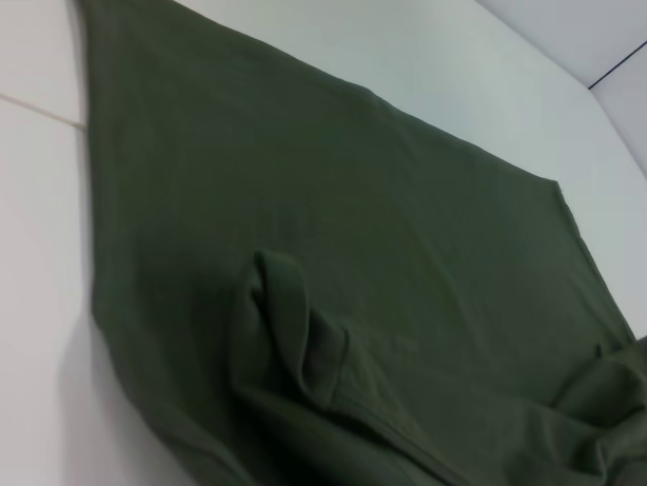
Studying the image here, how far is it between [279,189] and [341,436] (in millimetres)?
152

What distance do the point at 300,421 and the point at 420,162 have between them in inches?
11.42

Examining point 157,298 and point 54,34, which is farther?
point 54,34

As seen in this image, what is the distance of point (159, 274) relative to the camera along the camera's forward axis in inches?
10.97

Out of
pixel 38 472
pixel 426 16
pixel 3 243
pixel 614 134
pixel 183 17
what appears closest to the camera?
pixel 38 472

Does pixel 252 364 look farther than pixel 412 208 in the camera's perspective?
No

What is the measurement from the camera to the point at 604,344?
533mm

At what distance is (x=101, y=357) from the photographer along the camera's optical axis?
0.242 meters

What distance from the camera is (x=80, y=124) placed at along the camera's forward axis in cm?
30.4

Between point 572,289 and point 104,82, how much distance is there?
415 mm

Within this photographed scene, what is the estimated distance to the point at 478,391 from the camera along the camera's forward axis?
0.379 meters

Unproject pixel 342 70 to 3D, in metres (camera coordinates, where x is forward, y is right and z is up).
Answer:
(0.521, 0.016, 0.139)

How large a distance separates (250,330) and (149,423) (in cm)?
5.9

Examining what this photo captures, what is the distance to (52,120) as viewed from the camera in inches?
11.60

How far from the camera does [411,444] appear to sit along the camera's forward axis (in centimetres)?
31.4

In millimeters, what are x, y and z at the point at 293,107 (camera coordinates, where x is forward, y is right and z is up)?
(431, -20, 91)

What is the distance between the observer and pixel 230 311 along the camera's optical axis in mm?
287

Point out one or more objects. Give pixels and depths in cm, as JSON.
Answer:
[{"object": "shirt", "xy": [386, 267], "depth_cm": 39.3}]
